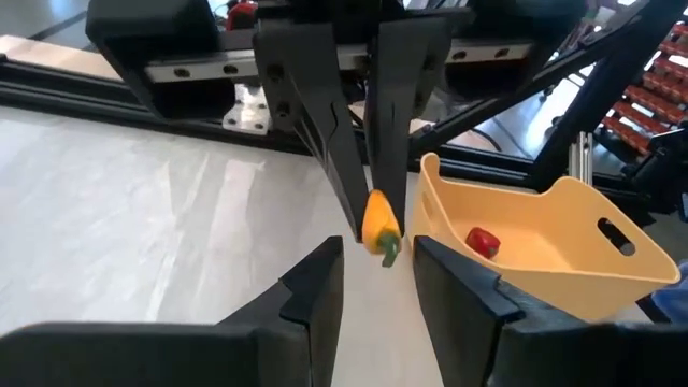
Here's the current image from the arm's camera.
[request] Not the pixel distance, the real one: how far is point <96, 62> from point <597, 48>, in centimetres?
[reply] 61.4 cm
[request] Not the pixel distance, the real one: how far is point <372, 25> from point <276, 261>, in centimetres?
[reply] 20.0 cm
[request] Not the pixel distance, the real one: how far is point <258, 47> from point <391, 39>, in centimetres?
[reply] 5.0 cm
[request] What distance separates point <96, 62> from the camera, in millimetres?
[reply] 446 mm
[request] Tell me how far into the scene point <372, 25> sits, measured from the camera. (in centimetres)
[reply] 13.5 cm
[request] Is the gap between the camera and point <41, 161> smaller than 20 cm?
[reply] nope
